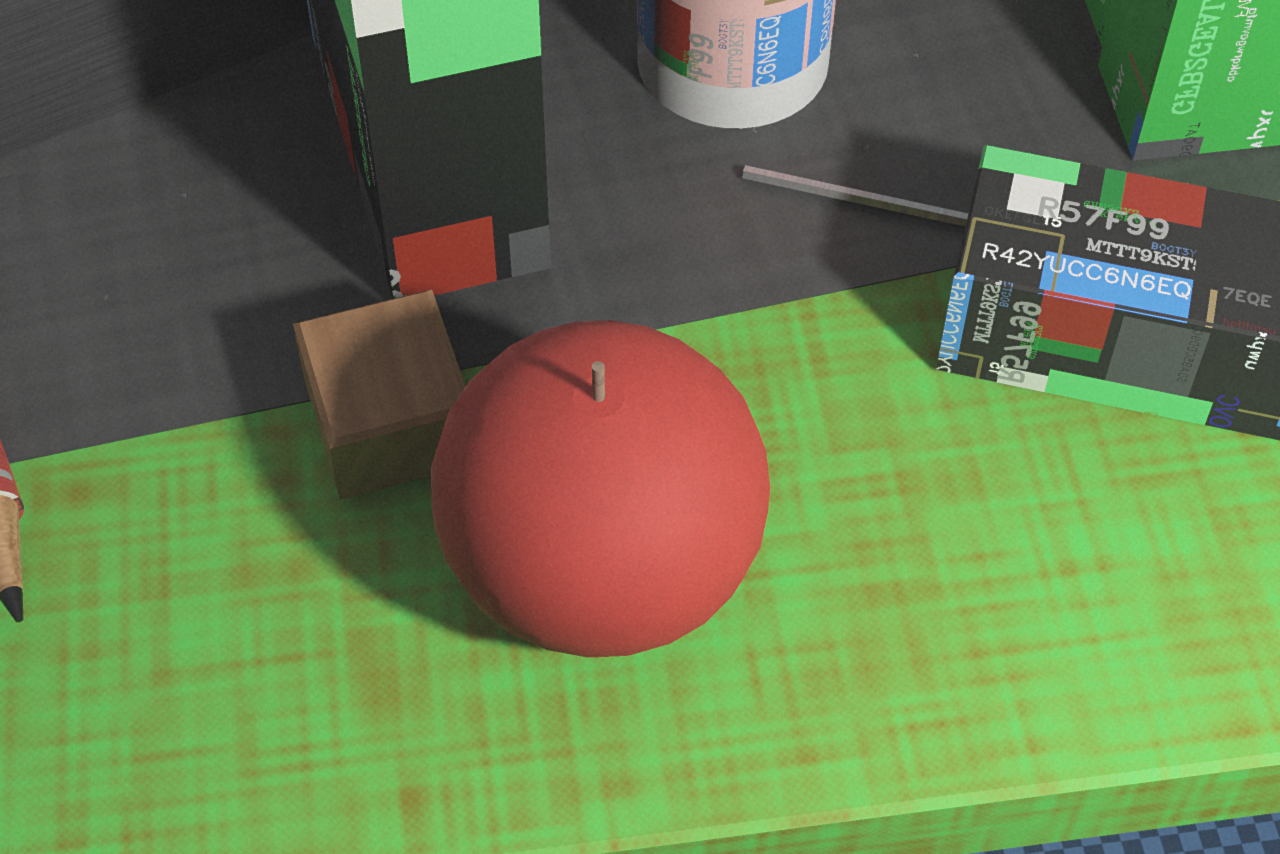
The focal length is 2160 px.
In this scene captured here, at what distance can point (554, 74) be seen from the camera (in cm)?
57.8

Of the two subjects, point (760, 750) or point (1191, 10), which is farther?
point (1191, 10)

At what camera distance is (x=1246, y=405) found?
0.502m

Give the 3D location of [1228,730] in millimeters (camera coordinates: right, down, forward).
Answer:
(127, 65, 466)

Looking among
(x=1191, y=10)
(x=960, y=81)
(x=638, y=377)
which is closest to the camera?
(x=638, y=377)

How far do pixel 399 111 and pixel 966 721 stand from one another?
0.598 ft

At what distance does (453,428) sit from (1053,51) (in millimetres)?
227

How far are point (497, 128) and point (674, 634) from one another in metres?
0.126

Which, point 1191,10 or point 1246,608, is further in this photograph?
point 1191,10

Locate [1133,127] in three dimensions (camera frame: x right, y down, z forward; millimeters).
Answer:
(127, -77, 557)

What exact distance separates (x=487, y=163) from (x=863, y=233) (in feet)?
0.338

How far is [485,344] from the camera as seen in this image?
1.725 feet

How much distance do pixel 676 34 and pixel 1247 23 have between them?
0.459 ft

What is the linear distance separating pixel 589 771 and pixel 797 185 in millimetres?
171

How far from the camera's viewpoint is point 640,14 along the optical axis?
560 mm

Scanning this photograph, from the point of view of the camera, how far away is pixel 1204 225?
0.500 meters

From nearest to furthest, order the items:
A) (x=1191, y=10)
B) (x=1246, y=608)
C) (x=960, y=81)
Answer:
1. (x=1246, y=608)
2. (x=1191, y=10)
3. (x=960, y=81)

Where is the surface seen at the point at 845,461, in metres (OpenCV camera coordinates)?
(0.048, 0.008, 0.507)

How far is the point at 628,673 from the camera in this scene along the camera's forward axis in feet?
1.555

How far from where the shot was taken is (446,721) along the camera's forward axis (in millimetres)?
467

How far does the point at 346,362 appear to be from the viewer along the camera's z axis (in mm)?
493

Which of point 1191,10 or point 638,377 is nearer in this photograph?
point 638,377

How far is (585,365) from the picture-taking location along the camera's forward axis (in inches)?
17.34
